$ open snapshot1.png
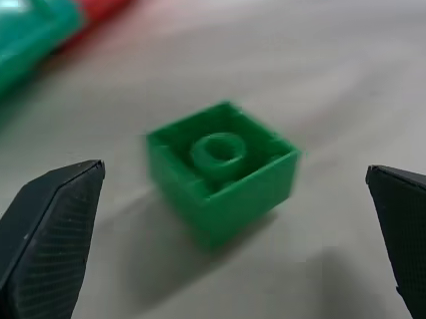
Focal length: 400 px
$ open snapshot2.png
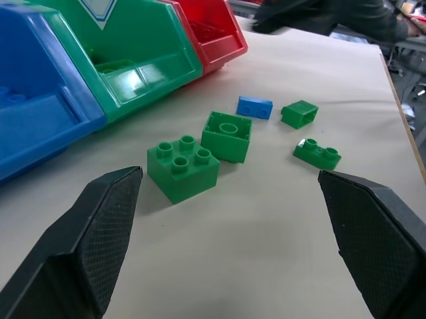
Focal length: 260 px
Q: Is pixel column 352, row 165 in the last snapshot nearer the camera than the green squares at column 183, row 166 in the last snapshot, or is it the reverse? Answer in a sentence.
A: That would be the green squares at column 183, row 166 in the last snapshot.
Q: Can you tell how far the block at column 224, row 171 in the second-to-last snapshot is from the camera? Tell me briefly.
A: Approximately 4.4 inches.
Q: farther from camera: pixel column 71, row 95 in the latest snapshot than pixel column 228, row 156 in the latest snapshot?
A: No
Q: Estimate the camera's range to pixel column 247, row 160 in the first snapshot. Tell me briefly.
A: 4.6 inches, roughly.
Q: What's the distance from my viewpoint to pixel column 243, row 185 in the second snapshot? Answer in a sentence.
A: Pixel column 243, row 185 in the second snapshot sits about 6.8 inches away.
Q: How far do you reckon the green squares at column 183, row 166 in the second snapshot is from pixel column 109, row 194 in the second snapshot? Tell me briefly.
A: Around 2.9 inches.
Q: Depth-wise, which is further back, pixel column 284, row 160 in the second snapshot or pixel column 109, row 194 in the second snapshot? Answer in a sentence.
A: Pixel column 284, row 160 in the second snapshot lies farther out.
